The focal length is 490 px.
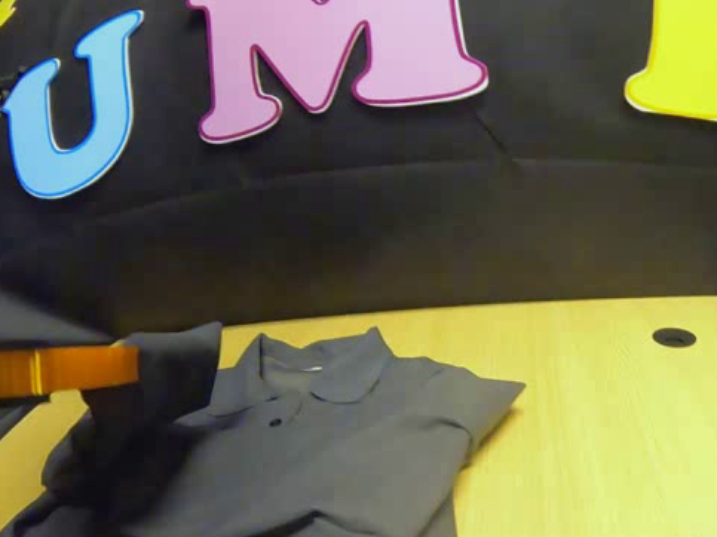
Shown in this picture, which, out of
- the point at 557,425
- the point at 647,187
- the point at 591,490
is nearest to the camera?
the point at 591,490

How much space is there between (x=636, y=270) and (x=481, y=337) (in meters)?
0.239

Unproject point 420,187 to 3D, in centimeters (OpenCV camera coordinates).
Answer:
(7.1, -11.4, 58.3)

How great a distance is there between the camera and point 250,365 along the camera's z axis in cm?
59.9

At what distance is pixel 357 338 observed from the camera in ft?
1.978

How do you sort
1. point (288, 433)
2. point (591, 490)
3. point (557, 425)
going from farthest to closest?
1. point (288, 433)
2. point (557, 425)
3. point (591, 490)

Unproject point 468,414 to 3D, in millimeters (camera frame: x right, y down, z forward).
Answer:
(81, 125, 338)

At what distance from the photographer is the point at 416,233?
0.618 m

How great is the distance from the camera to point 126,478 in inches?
15.71

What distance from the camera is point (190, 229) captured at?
2.279ft

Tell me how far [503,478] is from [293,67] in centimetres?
55.2

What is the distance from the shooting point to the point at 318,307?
0.720 meters

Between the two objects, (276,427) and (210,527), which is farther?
(276,427)

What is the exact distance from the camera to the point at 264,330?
2.438ft

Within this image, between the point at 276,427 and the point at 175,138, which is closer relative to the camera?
the point at 276,427

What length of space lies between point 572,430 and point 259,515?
26.1 centimetres

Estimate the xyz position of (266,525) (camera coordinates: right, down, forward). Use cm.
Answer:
(-7.7, 19.2, 28.4)

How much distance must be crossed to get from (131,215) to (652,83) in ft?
2.402

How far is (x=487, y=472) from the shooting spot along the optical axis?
0.310 m

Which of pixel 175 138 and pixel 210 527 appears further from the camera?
pixel 175 138

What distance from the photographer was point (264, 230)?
669 mm

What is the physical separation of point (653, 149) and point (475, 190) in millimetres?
223

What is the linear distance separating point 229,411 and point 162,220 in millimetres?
357
